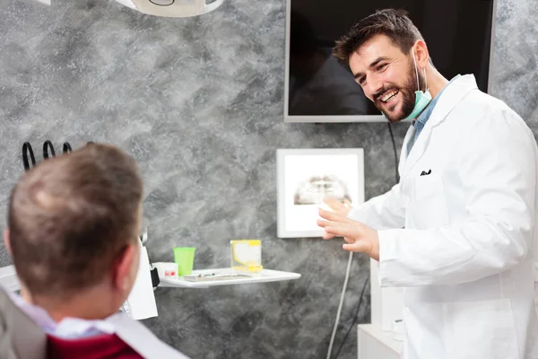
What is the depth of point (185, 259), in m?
2.545
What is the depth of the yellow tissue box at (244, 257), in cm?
261.1
